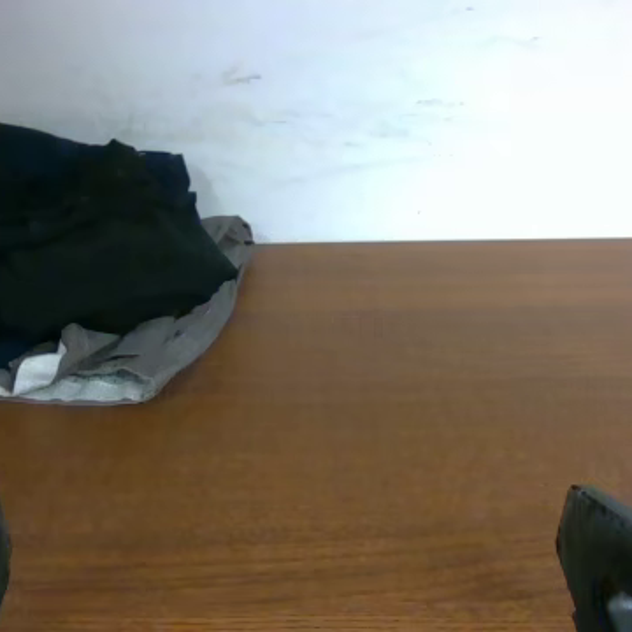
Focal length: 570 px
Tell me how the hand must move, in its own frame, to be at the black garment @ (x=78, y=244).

left by 158 millimeters / down by 68 millimeters / forward by 339 millimeters

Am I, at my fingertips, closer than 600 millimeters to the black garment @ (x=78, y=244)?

yes

